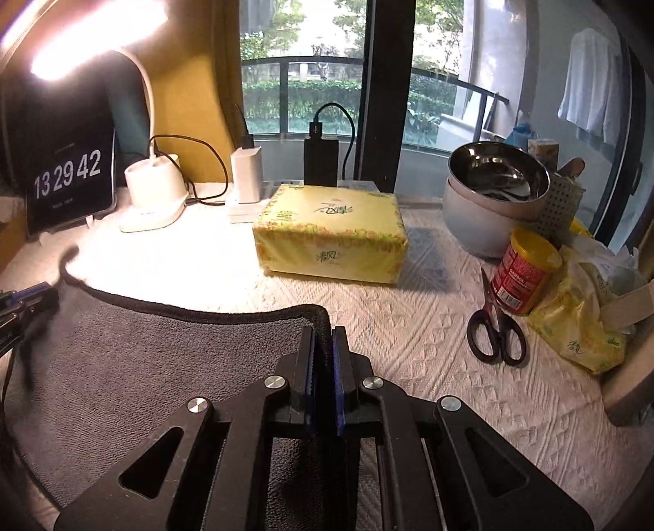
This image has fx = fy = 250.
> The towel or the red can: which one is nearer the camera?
towel
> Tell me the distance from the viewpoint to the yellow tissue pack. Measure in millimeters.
184
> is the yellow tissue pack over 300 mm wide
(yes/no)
No.
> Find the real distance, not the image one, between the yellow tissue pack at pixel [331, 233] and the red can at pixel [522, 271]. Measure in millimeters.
165
